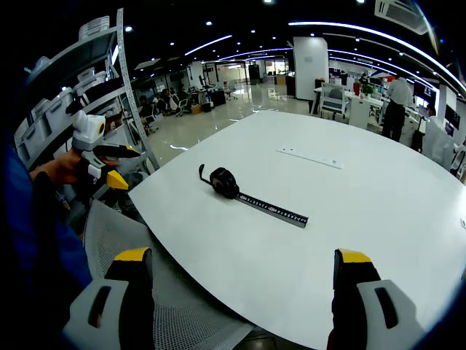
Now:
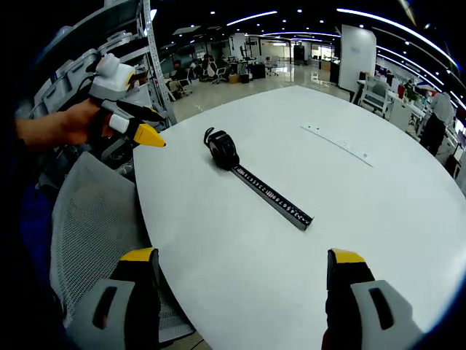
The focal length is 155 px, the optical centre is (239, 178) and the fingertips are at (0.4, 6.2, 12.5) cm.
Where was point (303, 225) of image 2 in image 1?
[302, 224]
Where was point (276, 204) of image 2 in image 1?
[278, 215]
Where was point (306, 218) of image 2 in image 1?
[303, 218]
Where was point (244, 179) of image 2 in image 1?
[247, 202]
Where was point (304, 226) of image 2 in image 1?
[304, 224]
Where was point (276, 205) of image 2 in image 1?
[279, 216]
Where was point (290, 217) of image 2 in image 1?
[291, 221]
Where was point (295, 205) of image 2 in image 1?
[293, 212]
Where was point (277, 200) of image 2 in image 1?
[279, 211]
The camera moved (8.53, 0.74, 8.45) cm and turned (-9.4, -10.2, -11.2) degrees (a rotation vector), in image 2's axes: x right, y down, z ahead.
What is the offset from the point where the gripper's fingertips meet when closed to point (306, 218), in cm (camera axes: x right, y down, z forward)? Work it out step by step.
Match in image 1: (303, 218)
Lens distortion: small
With the camera's turn undone = (303, 218) rotated by (9.4, 10.2, 11.2) degrees = (328, 209)
Parallax in x = 328 − 306 = 22 px
Pixels from centre = 328 − 239 = 89 px
Depth = (focal length × move right − pixels from centre × move ahead) ÷ parallax = (155 × 8.53 − 89 × 8.45) ÷ 22 = (1322.15 − 752.05) ÷ 22 = 570.1 ÷ 22 = 25.9 cm
Right of the camera ≈ 12.2 cm
Down from the camera ≈ 7.2 cm
Offset = (right, down, depth) − fingertips = (12.2, 7.2, 25.9) − (0.4, 6.2, 12.5) = (11.8, 1.0, 13.4) cm
Would the fingertips close on that exact spot? no
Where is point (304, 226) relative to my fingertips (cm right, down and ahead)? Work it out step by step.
Match in image 1: (304, 224)
Lens distortion: small
With the camera's turn undone = (304, 224) rotated by (9.4, 10.2, 11.2) degrees = (327, 215)
Parallax in x = 327 − 304 = 23 px
Pixels from centre = 327 − 239 = 88 px
Depth = (focal length × move right − pixels from centre × move ahead) ÷ parallax = (155 × 8.53 − 88 × 8.45) ÷ 23 = (1322.15 − 743.6) ÷ 23 = 578.55 ÷ 23 = 25.2 cm
Right of the camera ≈ 11.7 cm
Down from the camera ≈ 8.6 cm
Offset = (right, down, depth) − fingertips = (11.7, 8.6, 25.2) − (0.4, 6.2, 12.5) = (11.3, 2.4, 12.7) cm
Would the fingertips close on that exact spot? no
